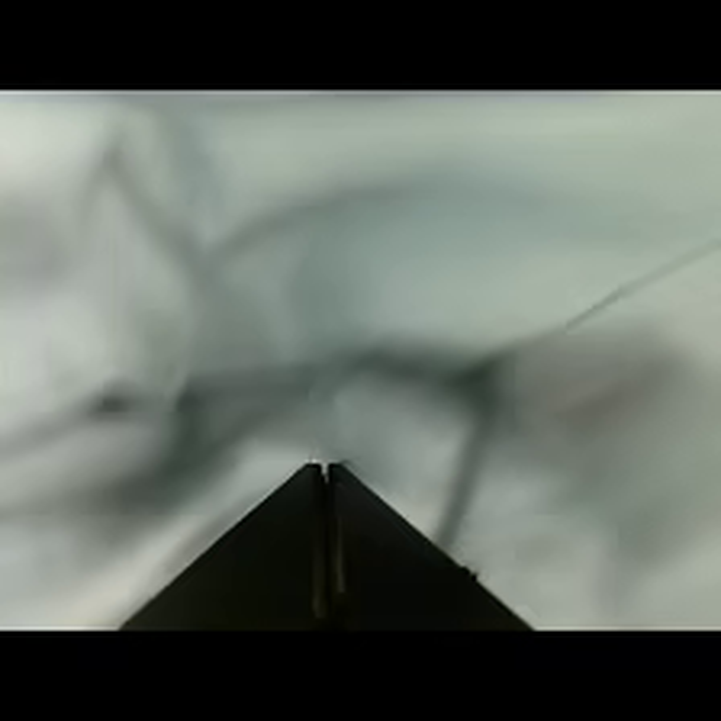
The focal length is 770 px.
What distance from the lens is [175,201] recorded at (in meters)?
0.192

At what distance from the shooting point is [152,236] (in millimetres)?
189

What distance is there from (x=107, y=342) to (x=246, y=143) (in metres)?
0.065

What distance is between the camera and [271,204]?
0.221m

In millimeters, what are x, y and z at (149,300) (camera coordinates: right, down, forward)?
(-47, -18, 194)

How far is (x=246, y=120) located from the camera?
0.671ft

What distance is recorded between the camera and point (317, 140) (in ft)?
0.753

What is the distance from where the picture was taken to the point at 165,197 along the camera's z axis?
0.189 meters

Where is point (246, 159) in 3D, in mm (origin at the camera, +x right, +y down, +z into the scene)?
(-24, -58, 208)

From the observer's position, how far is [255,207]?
0.216 meters

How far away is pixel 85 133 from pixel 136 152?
1.5 centimetres

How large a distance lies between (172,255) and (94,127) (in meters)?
0.039

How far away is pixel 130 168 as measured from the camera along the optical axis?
0.583ft

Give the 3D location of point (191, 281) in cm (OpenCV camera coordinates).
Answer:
(-3.8, -2.4, 20.4)

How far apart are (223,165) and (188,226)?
0.064 ft

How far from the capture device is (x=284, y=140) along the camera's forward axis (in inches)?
8.60
